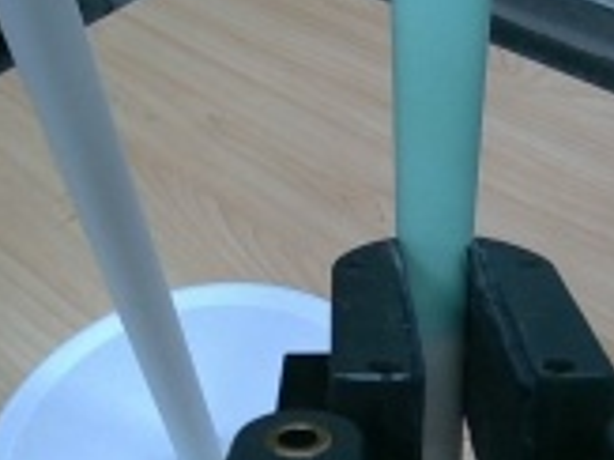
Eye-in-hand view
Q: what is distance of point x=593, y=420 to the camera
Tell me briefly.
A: 7.3 centimeters from the camera.
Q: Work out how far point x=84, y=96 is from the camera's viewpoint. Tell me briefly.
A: I'd say 21.3 centimeters.
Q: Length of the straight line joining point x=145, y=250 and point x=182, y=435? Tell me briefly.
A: I'd say 10.6 centimeters.
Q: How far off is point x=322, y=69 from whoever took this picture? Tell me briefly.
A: Close to 58.3 centimeters.
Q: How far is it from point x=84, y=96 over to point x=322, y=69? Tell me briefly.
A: The distance is about 38.4 centimeters.
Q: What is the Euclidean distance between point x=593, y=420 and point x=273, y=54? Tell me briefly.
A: Roughly 54.9 centimeters.
